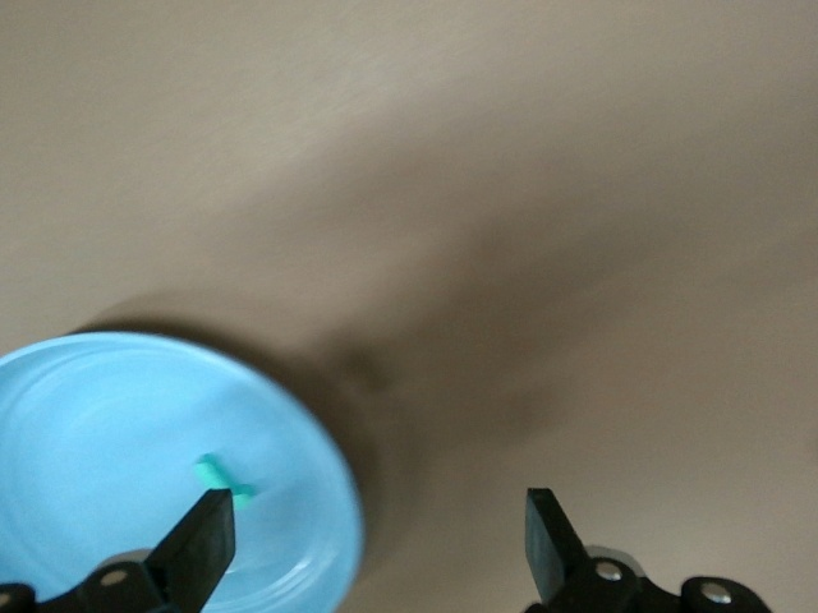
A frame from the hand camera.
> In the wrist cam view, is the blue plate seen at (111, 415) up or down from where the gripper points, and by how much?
7 millimeters up
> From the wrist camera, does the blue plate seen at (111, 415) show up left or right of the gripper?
left
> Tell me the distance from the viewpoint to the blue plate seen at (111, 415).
234 millimeters
